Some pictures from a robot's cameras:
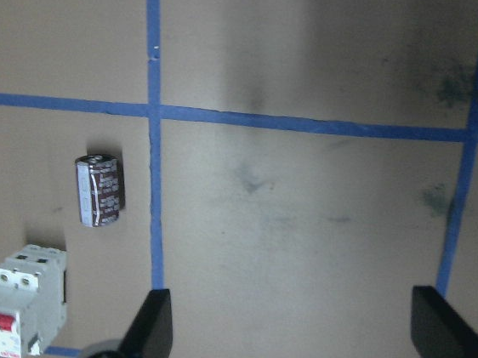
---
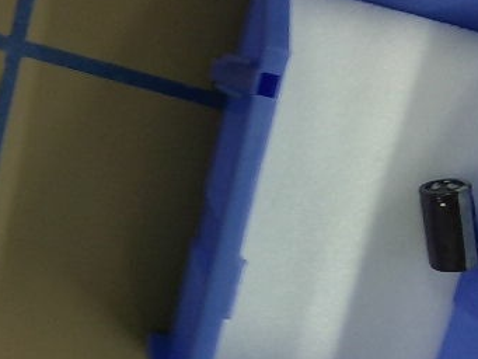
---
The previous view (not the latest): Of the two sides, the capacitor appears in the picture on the left.
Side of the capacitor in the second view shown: right.
